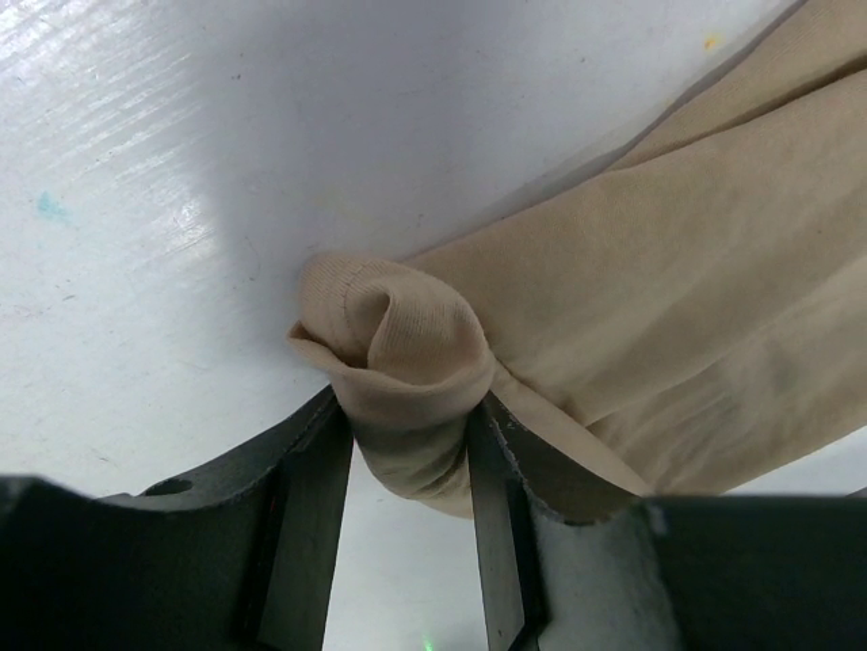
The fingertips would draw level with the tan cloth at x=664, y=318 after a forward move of 1 inch.
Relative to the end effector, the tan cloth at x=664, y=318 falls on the right.
